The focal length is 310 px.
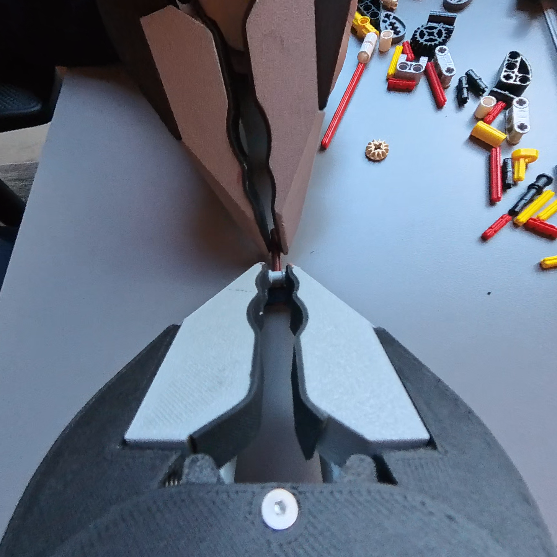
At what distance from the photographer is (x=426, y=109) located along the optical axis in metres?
0.187

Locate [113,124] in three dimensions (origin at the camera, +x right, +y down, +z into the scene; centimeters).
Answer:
(-11.2, -10.3, 21.5)

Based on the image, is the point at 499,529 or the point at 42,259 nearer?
the point at 499,529

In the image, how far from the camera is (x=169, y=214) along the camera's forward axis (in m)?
0.185

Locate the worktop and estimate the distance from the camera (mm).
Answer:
[428, 327], 144 mm

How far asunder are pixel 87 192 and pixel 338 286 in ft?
0.549

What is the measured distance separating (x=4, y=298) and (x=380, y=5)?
0.294 m

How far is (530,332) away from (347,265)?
0.087 m

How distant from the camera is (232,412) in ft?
0.220

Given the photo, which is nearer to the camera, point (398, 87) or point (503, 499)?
point (503, 499)

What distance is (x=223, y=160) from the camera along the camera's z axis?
0.444 feet

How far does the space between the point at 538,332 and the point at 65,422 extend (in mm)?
229

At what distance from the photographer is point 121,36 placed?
122 mm

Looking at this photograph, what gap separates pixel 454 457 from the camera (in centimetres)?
5.9

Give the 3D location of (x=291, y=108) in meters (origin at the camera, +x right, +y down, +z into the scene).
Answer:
(0.005, -0.066, 0.125)

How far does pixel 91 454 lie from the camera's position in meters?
0.059

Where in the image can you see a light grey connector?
(276,275)

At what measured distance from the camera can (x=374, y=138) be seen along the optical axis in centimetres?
18.5

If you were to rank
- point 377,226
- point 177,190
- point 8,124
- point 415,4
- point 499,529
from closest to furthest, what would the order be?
point 499,529, point 377,226, point 177,190, point 415,4, point 8,124
